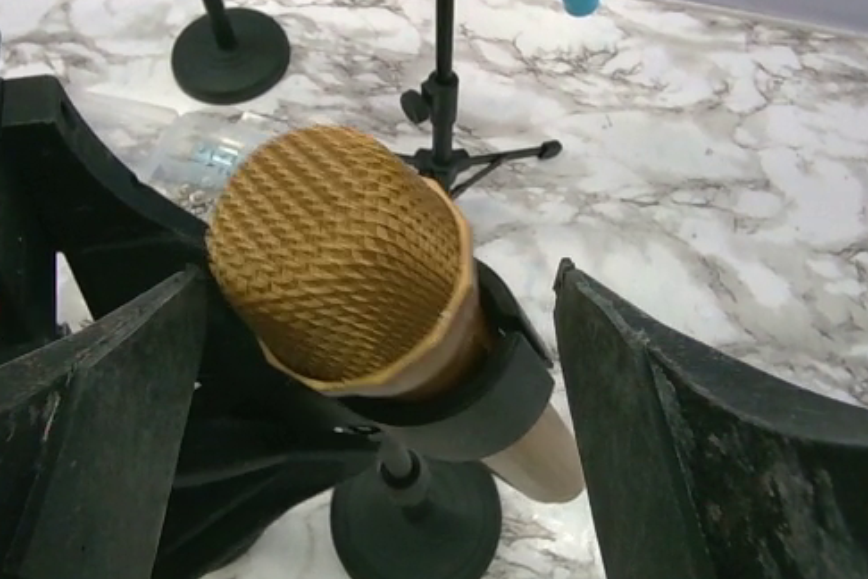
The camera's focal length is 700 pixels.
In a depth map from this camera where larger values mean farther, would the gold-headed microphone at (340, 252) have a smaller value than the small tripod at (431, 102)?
yes
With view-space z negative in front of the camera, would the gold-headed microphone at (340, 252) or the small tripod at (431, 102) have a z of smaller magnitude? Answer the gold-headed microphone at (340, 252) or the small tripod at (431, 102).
the gold-headed microphone
